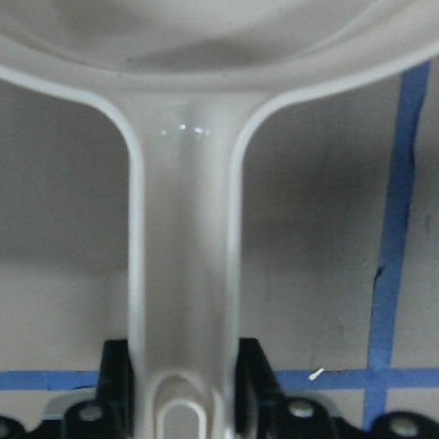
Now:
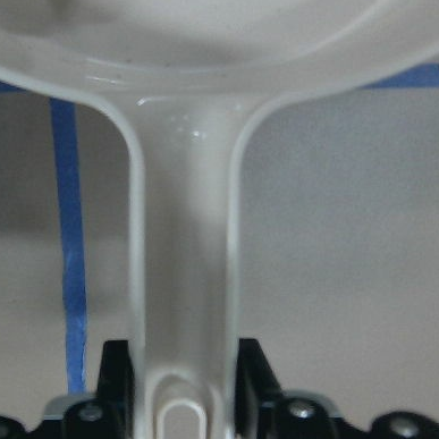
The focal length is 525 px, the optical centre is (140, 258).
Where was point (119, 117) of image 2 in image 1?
moved
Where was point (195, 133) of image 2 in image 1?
moved
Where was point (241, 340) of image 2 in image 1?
on the gripper
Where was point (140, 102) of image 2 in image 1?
moved
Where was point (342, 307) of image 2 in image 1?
out of view
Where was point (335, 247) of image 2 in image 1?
out of view
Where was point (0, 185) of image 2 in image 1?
out of view
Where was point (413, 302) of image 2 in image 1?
out of view
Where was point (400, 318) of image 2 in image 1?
out of view
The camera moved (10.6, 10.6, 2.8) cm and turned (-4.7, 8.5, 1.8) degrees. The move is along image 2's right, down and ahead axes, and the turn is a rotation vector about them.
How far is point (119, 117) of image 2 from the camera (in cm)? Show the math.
In image 1: it moved, so can't triangulate
Estimated depth ≈ 14.8 cm
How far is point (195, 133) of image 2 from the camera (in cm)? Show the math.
In image 1: it moved, so can't triangulate
Estimated depth ≈ 15.4 cm
